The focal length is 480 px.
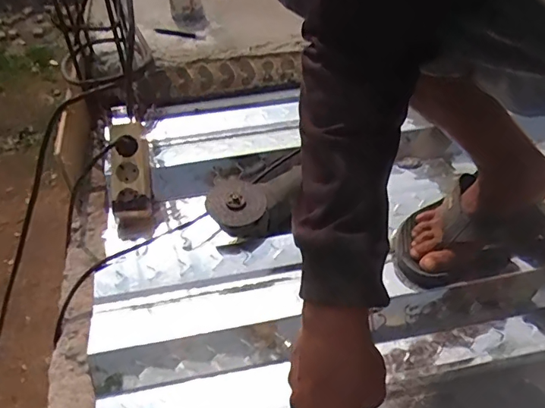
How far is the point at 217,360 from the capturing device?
602 millimetres

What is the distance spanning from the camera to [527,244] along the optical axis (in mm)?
710

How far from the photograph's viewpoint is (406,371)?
59.6cm

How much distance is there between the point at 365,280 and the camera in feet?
1.190

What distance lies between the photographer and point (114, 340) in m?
0.596

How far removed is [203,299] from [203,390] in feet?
0.375

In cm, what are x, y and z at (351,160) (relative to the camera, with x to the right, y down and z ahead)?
(6.0, -3.3, 36.1)

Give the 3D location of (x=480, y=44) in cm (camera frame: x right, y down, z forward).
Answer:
(17.4, -13.4, 39.8)

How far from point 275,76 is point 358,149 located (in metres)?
0.693

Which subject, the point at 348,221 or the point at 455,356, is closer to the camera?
the point at 348,221

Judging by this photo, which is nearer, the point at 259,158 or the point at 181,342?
the point at 181,342

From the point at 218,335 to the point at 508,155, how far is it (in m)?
0.450

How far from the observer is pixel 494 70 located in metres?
0.414

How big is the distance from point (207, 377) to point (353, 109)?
1.300ft

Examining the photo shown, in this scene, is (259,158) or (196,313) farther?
(259,158)

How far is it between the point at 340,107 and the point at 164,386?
1.376 ft

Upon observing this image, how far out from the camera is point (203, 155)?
84.1 cm

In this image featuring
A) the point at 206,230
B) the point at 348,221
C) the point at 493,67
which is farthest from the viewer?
the point at 206,230

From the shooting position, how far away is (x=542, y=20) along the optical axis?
37.2 centimetres

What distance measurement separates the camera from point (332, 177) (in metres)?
0.366

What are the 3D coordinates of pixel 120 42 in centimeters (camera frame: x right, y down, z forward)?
(-27.4, -29.1, 85.6)

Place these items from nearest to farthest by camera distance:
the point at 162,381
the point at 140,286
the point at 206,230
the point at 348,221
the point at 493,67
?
the point at 348,221, the point at 493,67, the point at 162,381, the point at 140,286, the point at 206,230

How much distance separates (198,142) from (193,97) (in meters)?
0.187
